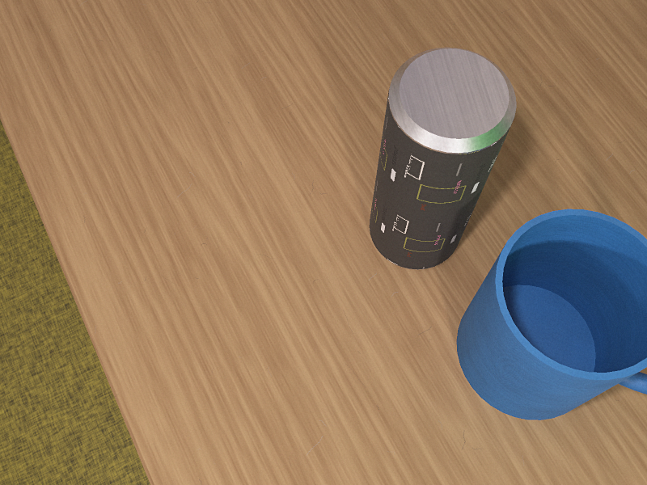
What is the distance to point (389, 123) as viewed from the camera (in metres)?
0.294

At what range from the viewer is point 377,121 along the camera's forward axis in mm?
439

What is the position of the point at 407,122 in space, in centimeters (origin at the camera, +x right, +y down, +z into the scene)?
(3.4, -4.9, 28.1)

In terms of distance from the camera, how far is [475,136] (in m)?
0.277

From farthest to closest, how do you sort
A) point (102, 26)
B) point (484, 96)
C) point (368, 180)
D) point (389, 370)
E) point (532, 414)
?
point (102, 26), point (368, 180), point (389, 370), point (532, 414), point (484, 96)

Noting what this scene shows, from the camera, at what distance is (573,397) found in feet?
1.018

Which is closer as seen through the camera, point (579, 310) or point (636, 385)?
point (636, 385)

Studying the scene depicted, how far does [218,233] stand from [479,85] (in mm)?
183

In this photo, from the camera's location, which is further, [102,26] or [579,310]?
[102,26]

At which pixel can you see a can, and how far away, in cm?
(437, 153), 28.1 cm

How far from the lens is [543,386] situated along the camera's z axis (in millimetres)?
305

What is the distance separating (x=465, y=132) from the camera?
278 millimetres

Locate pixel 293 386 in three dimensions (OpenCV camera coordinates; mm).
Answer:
(-16, 77, 370)

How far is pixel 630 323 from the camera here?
1.090ft

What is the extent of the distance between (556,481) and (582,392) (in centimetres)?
7.5

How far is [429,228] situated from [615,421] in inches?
5.65

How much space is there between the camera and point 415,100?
0.931 feet

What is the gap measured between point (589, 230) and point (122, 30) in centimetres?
32.7
